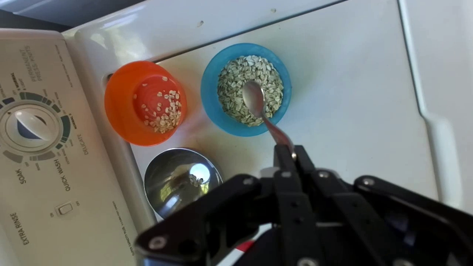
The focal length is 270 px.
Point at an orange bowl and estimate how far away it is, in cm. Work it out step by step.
Position in the image: (122, 95)
Edges: (116, 131), (171, 74)
Size in the image = sqrt((171 - 116)**2 + (131 - 74)**2) = 79 px
Physical size ~ 11.5 cm
Distance = focal length * physical size / size in the image = 270 * 11.5 / 79 = 39.3 cm
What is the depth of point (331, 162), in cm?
39.2
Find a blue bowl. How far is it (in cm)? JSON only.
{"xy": [209, 90], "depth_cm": 36.9}
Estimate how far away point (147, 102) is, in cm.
42.3
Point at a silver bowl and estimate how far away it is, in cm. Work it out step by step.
Position in the image: (159, 177)
Edges: (146, 196), (207, 159)
Size in the image = sqrt((207 - 146)**2 + (196 - 159)**2) = 71 px
Physical size ~ 10.0 cm
Distance = focal length * physical size / size in the image = 270 * 10.0 / 71 = 38.0 cm
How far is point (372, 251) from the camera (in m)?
0.07
